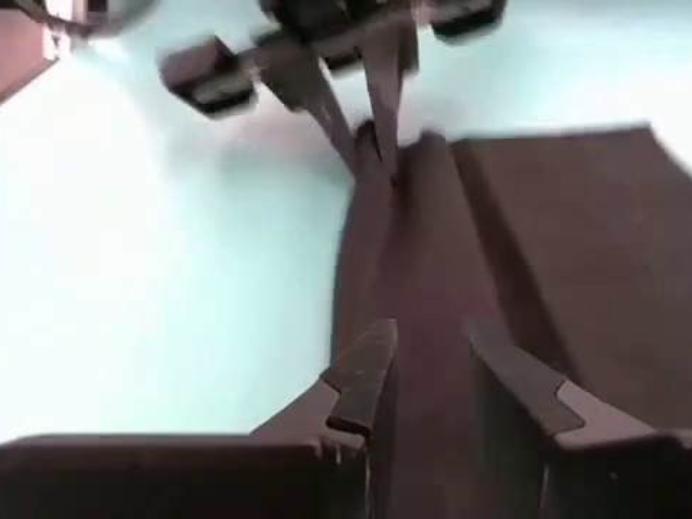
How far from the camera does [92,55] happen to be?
45.6 cm

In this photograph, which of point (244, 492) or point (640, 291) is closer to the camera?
point (244, 492)

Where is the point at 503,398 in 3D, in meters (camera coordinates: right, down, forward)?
(0.026, 0.023, 0.076)

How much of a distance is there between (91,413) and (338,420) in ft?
0.585

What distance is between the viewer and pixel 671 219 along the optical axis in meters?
0.250

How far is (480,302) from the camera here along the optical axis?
8.64 inches

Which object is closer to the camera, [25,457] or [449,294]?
[25,457]

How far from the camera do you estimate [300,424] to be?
6.1 cm

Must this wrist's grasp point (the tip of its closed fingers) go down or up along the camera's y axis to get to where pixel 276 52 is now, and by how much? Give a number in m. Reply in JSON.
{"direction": "up", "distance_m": 0.132}

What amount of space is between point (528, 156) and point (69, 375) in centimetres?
28.1

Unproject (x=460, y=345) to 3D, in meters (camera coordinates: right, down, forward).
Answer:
(0.051, 0.038, 0.204)

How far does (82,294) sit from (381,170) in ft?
0.565

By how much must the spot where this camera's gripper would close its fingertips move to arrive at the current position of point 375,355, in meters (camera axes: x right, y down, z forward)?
(-0.013, -0.002, -0.023)

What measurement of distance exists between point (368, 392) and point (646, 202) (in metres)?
0.262

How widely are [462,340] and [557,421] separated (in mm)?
148

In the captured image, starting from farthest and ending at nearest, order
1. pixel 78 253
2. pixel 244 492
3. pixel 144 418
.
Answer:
pixel 78 253, pixel 144 418, pixel 244 492

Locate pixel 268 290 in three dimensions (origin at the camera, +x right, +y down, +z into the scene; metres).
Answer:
(-0.038, 0.016, 0.240)

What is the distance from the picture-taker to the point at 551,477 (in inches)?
2.40

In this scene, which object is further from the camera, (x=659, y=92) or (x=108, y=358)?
(x=659, y=92)

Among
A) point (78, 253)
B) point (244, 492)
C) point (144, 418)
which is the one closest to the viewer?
point (244, 492)

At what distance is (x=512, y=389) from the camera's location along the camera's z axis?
2.82 inches

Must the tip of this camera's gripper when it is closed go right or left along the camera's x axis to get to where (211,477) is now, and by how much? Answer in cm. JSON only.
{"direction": "left", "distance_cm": 2.9}

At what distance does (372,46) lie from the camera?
0.253 m

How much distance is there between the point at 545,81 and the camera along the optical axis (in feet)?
1.196

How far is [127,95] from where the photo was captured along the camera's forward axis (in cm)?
39.7

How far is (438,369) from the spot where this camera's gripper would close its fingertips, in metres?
0.096

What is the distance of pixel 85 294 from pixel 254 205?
3.98 inches
